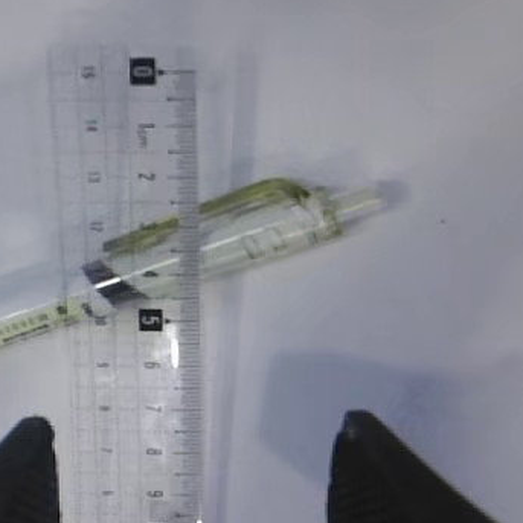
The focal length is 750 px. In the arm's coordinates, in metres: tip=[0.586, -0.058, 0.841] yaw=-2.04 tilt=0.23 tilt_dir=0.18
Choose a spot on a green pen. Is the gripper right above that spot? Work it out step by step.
Green pen: at (69, 301)
Going straight down, the gripper lands at: (214, 341)
Error right in the image ≈ -0.030 m
Error up in the image ≈ 0.011 m
Image right, in the arm's axes = (cos(yaw), sin(yaw)) = (cos(-2.04), sin(-2.04)) = (-0.452, -0.892)
Image up, in the arm's axes = (-sin(yaw), cos(yaw)) = (0.892, -0.452)
Move = error right × image right + error up × image up = -0.030 × (-0.452, -0.892) + 0.011 × (0.892, -0.452) = (0.023, 0.022) m
Target = tip + move = (0.586, -0.058) + (0.023, 0.022) = (0.609, -0.036) m
Length of the move = √(0.023² + 0.022²) = 0.032 m
Lined up (within 0.02 m)? 0.032 ≥ 0.02, so no
